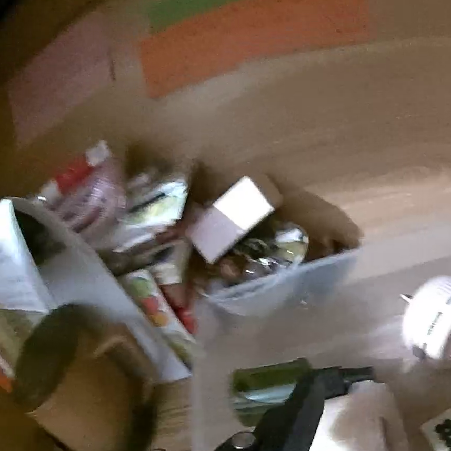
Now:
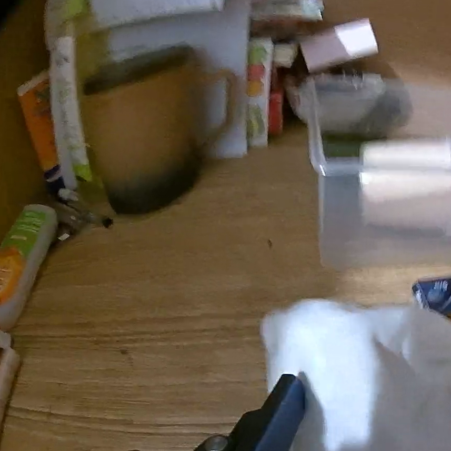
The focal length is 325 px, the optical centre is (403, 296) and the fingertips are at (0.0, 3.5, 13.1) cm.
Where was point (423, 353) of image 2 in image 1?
out of view
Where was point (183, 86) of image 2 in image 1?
[91, 365]
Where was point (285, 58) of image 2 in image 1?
[171, 275]
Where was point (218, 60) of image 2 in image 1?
[106, 307]
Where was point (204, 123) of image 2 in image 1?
[134, 369]
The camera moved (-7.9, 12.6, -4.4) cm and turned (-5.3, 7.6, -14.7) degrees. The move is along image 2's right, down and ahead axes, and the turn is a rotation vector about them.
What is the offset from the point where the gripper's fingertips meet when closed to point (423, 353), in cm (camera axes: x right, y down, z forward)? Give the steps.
Match in image 1: out of view, so can't triangulate
Depth: about 12.5 cm
Right of the camera = (x - centre x) * depth / focal length = (423 - 403) * 12.5 / 325 = 0.8 cm
Down from the camera = (y - centre y) * depth / focal length = (353 - 296) * 12.5 / 325 = 2.2 cm
From the fingertips = (right, down, depth) - fingertips = (0.8, 2.2, 12.5) - (0.0, 3.5, 13.1) = (0.8, -1.3, -0.6) cm
Between the fingers? maybe
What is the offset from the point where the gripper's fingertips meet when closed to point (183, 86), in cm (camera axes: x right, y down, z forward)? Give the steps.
Match in image 1: (91, 365)
Lens distortion: too large to triangulate
Depth: about 14.5 cm
Right of the camera: about -14.7 cm
Down from the camera: about -14.0 cm
From the fingertips = (right, down, depth) - fingertips = (-14.7, -14.0, 14.5) - (0.0, 3.5, 13.1) = (-14.7, -17.5, 1.4) cm
Between the fingers? no
